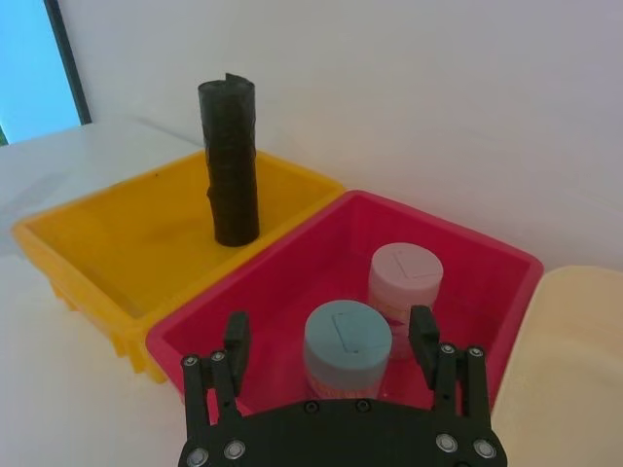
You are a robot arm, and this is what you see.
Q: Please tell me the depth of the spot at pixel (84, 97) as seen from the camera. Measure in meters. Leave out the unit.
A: 0.764
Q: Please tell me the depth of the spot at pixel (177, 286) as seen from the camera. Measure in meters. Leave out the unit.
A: 0.357
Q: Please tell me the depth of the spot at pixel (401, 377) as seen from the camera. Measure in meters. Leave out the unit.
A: 0.284
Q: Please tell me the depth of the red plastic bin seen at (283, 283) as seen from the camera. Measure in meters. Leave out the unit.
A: 0.318
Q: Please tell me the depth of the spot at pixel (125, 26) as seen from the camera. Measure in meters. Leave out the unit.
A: 0.574
